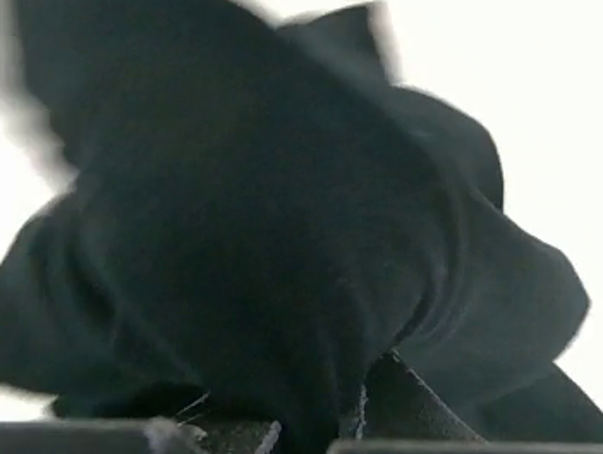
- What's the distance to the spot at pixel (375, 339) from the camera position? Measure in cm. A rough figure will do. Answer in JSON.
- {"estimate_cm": 11}
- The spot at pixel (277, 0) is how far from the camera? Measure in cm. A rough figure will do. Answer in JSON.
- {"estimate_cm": 32}
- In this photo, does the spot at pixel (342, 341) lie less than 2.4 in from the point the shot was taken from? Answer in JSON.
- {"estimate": false}
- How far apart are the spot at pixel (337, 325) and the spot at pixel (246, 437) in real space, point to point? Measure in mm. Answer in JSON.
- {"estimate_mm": 49}
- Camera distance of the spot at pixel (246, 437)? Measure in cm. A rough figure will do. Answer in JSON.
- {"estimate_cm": 7}
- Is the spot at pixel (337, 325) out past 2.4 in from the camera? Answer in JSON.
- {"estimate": true}
